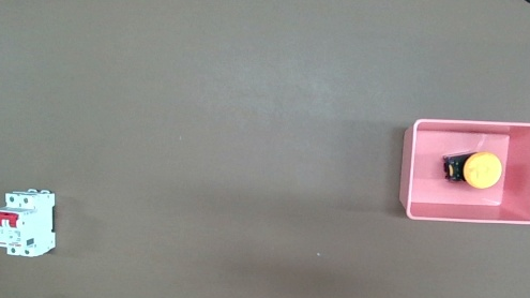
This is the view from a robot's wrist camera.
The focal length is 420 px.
What does the yellow button near <483, 165> measure across?
1. 1.2 cm 2. 3.9 cm 3. 2.2 cm
=> 2
I'd like the distance from the camera to the yellow button near <483, 165>.
1. 43.2 cm 2. 13.8 cm 3. 76.5 cm 4. 24.4 cm
=> 1
I'd like the distance from the camera to the pink box.
1. 52.1 cm 2. 105.9 cm 3. 12.6 cm 4. 25.6 cm
=> 1
